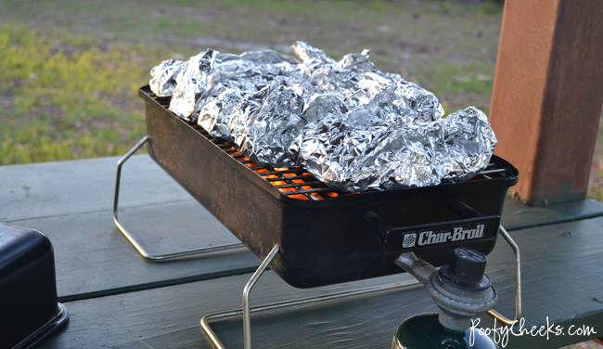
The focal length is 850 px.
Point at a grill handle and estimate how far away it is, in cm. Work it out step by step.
Pixel: (435, 230)
Edge pixels: (378, 236), (499, 225)
Span in the image = sqrt((499 - 378)**2 + (236 - 225)**2) = 121 px
Real span ~ 12.1 cm
Depth = focal length * real span / span in the image = 850 * 12.1 / 121 = 85.0 cm
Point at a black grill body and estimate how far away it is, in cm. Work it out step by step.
Pixel: (326, 220)
Edge pixels: (153, 159), (493, 245)
Span in the image = sqrt((493 - 153)**2 + (245 - 159)**2) = 351 px
Real span ~ 36.2 cm
Depth = focal length * real span / span in the image = 850 * 36.2 / 351 = 87.7 cm
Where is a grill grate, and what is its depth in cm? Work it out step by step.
Pixel: (300, 174)
Edge pixels: (149, 94), (506, 177)
Span in the image = sqrt((506 - 149)**2 + (177 - 94)**2) = 367 px
Real span ~ 38.3 cm
Depth = focal length * real span / span in the image = 850 * 38.3 / 367 = 88.7 cm
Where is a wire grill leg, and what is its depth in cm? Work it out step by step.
Pixel: (134, 240)
Edge pixels: (115, 176), (186, 255)
Span in the image = sqrt((186 - 115)**2 + (255 - 176)**2) = 106 px
Real span ~ 13.9 cm
Depth = focal length * real span / span in the image = 850 * 13.9 / 106 = 111.5 cm
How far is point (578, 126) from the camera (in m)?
1.30
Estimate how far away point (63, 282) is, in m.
1.06
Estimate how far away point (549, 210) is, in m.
1.33
